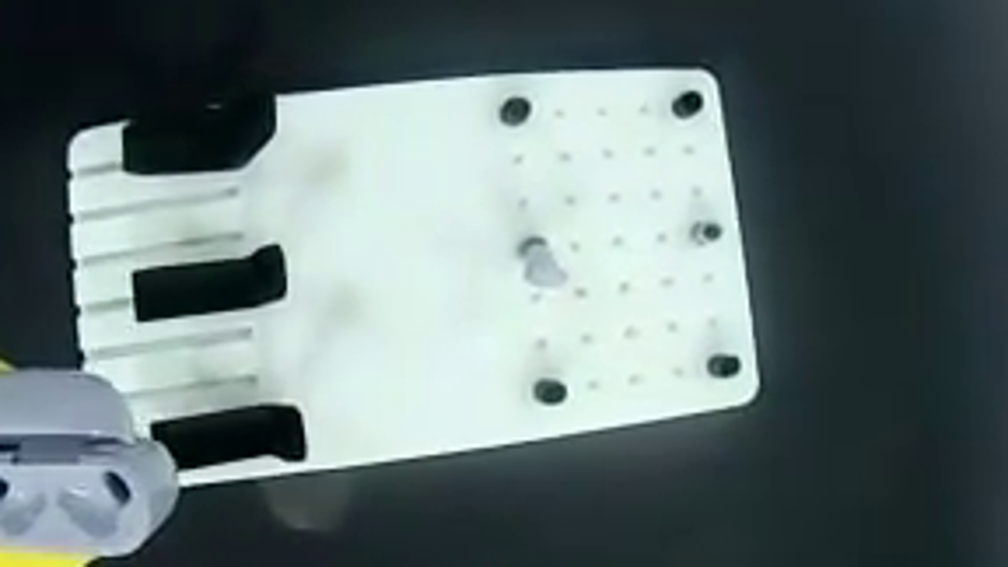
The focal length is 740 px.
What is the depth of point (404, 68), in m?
0.299
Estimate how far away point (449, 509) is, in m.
0.310
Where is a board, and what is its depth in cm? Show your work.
Position in the image: (621, 138)
Edge pixels: (387, 86), (430, 454)
Apparent span = √((430 − 387)² + (454 − 86)²) = 371 px
Physical span ≈ 15.7 cm
Depth = focal length × physical span / apparent span = 740 × 15.7 / 371 = 31.3 cm
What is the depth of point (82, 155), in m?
0.260
